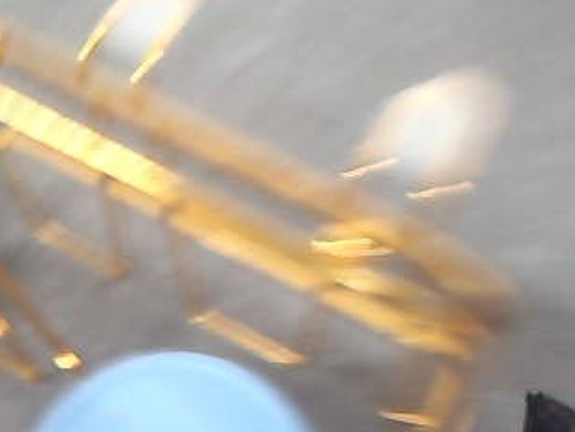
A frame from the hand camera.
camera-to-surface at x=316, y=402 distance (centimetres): 30.8
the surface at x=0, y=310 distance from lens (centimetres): 32.8
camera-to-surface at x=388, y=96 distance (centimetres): 37.9
